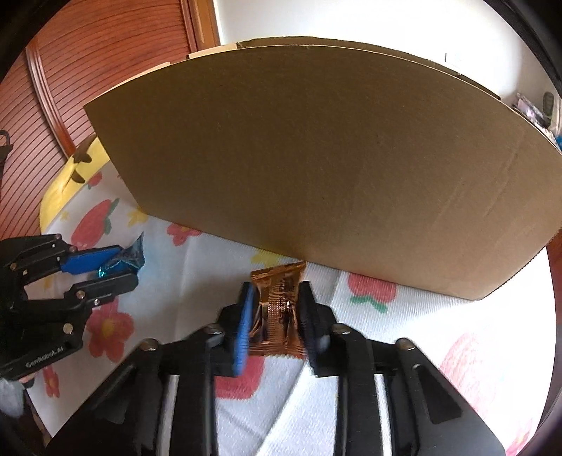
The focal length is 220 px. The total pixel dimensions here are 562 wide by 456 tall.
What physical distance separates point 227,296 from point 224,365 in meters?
0.066

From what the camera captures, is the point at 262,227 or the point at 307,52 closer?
the point at 307,52

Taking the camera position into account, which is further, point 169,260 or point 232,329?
point 169,260

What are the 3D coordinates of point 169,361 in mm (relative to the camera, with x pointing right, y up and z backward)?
(-40, -48, -63)

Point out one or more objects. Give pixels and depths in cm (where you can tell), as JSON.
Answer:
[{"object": "wooden slatted wardrobe", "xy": [88, 70]}, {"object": "gold-brown foil snack packet", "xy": [281, 309], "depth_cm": 10.6}]

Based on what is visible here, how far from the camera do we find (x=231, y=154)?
0.284ft

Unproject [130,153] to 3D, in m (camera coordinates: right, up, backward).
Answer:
(-0.093, 0.051, -0.110)

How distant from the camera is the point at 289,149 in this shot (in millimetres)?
75

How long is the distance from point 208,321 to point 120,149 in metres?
0.128

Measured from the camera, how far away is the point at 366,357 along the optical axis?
0.060 meters

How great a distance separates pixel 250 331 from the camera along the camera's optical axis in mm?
95

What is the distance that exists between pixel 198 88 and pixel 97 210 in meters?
0.239

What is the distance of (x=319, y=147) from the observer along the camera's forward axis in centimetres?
7.0

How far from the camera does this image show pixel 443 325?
10.1 centimetres

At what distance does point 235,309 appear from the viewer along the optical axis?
0.093 metres

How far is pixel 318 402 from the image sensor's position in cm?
8.7

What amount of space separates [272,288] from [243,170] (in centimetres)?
6.4

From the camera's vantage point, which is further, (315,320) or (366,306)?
(366,306)
